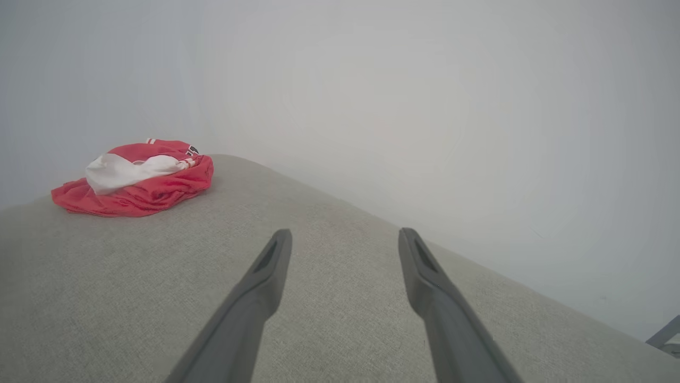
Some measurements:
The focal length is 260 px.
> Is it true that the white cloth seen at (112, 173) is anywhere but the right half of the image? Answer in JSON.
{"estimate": "yes"}
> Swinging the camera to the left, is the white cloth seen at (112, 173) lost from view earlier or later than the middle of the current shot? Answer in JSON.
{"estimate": "later"}
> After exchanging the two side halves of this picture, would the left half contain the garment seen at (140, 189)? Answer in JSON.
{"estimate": "no"}
